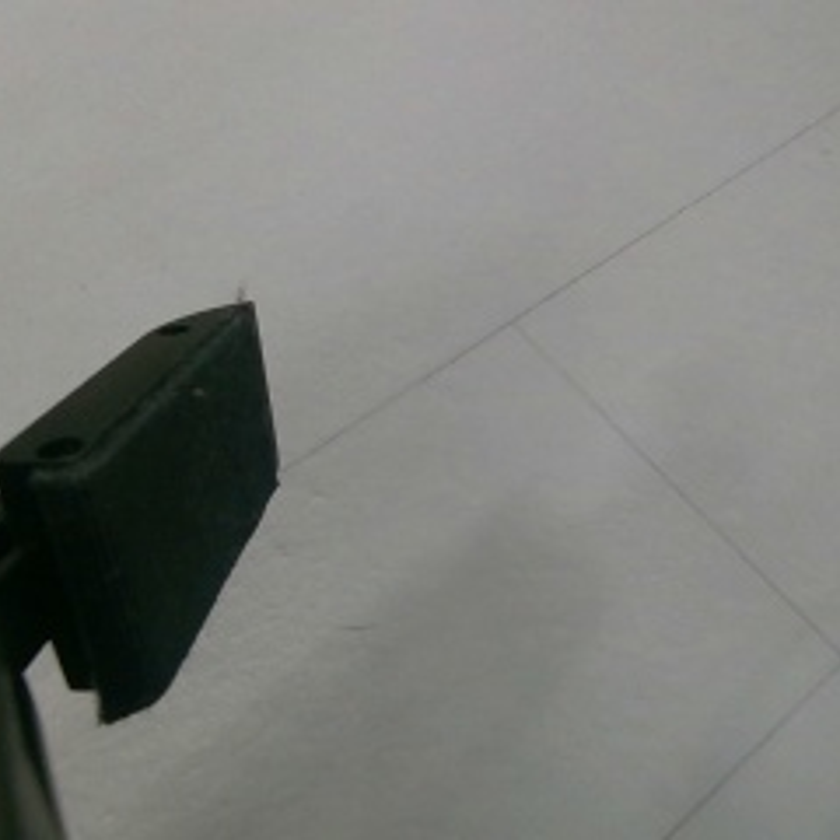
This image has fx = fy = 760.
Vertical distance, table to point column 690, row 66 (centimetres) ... 0.0
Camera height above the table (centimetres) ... 13.4
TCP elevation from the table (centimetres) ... 4.1
